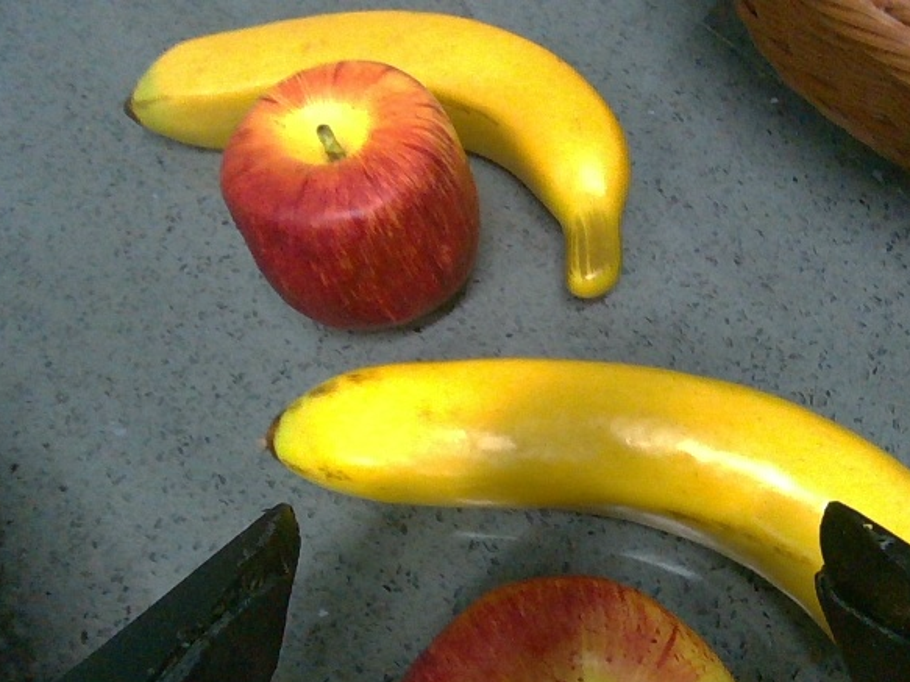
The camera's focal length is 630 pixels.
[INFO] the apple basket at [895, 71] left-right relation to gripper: right
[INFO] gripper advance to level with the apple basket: 4.3 inches
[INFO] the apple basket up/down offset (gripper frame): 2.3 inches up
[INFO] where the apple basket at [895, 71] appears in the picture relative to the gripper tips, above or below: above
